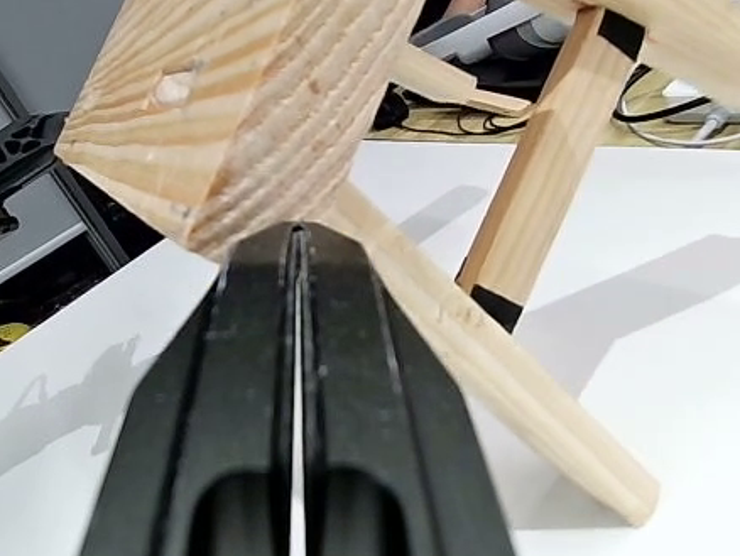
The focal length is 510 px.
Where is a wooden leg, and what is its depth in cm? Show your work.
Pixel: (570, 120)
Opposite edges: (516, 152), (580, 181)
Size in the image = √((580 - 516)² + (181 - 152)²) = 70 px
True size ≈ 2.2 cm
Depth = focal length × true size / size in the image = 510 × 2.2 / 70 = 16.0 cm
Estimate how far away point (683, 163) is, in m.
0.368
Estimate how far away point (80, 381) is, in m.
0.471
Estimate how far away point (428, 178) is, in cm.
51.1
